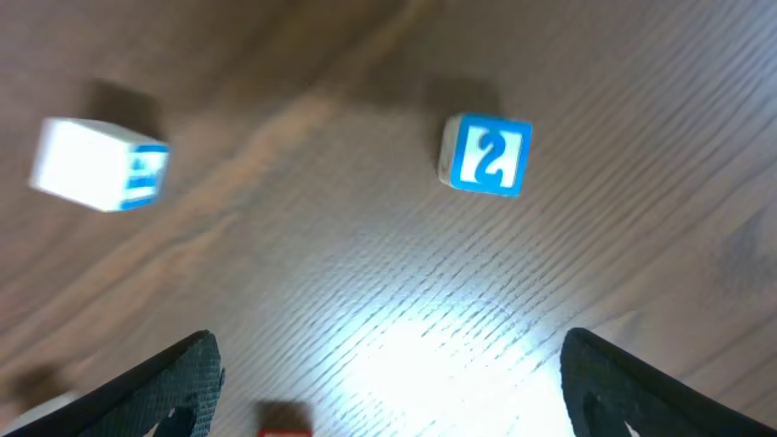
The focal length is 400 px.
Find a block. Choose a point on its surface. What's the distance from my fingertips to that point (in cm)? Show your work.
Where the fingertips would meet: pixel (384, 361), depth ≈ 9.5 cm
Block: pixel (101, 163), depth ≈ 15.4 cm
Forward = object depth − fingertip depth = 15.4 − 9.5 = 5.9 cm
Right of the fingertips ≈ -11.1 cm
Down from the fingertips ≈ -5.6 cm
Straight-line distance = √(forward² + right² + down²) = √(5.9² + (-11.1)² + (-5.6)²) = 13.8 cm
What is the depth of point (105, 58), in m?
0.176
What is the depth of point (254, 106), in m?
0.182
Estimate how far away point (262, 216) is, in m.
0.191
